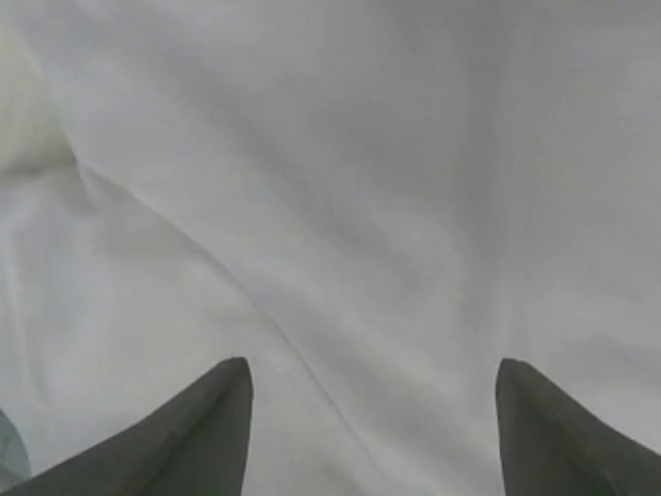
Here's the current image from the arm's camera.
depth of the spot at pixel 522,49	217 mm
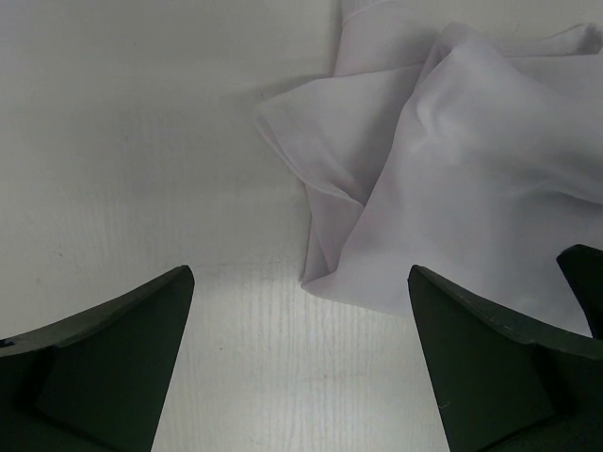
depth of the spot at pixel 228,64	198 mm
